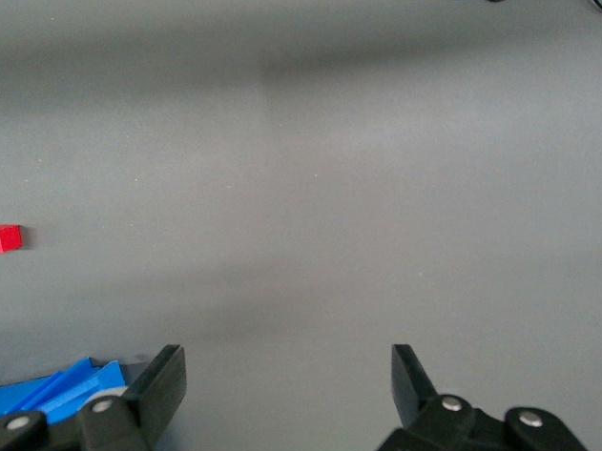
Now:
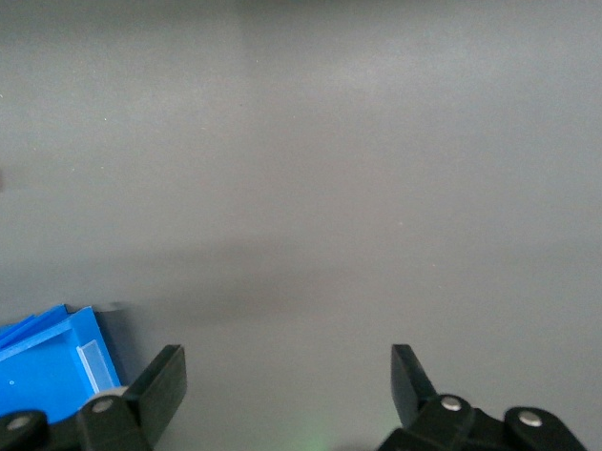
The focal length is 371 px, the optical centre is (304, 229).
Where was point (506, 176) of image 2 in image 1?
[520, 226]
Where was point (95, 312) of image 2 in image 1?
[121, 365]
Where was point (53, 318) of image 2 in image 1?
[80, 373]
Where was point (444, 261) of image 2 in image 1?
[464, 309]
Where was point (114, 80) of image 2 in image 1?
[146, 144]
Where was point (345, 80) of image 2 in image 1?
[364, 140]
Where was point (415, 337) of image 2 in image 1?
[438, 384]
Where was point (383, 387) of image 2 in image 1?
hidden
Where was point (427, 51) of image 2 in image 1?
[441, 113]
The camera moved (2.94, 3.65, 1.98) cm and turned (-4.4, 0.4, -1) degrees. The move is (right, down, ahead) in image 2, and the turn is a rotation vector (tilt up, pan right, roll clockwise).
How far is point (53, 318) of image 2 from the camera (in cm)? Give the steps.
In image 1: (80, 373)
Lens distortion: small
Without the rotation = (80, 373) rotated by (4.4, -0.4, 1) degrees = (80, 338)
Shift in x = 80 - 53 = 27 px
Pixels from centre = 80 - 304 = -224 px
Depth = (focal length * move right - pixels from centre * move ahead) / shift = (371 * 2.94 - (-224) * 1.98) / 27 = (1090.74 - (-443.52)) / 27 = 1534.26 / 27 = 56.8 cm
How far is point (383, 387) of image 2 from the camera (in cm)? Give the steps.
In image 1: hidden, so can't triangulate
Depth ~ 62.8 cm
